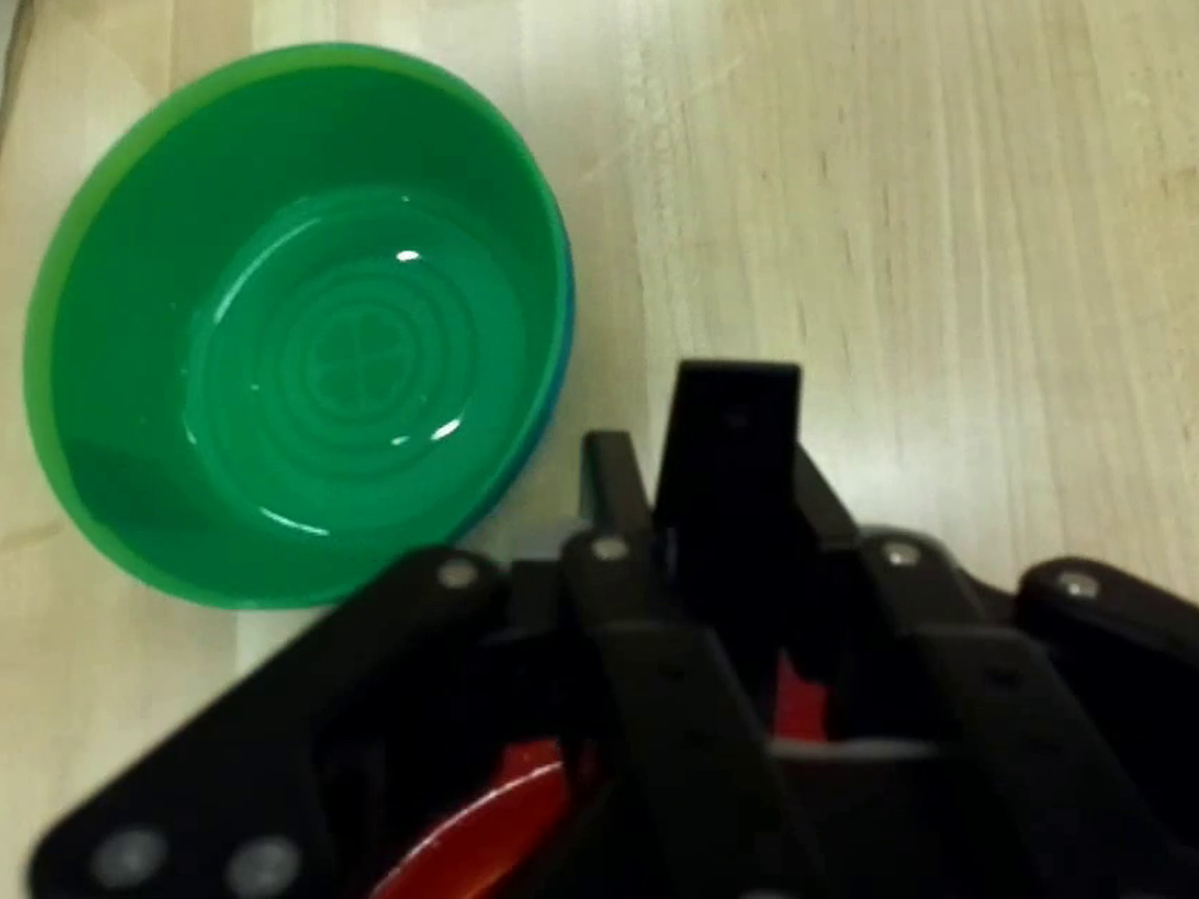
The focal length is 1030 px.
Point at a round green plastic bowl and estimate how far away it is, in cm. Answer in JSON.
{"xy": [303, 303], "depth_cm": 26.1}
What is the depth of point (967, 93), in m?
0.243
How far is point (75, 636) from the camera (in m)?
0.275
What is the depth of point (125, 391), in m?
0.247
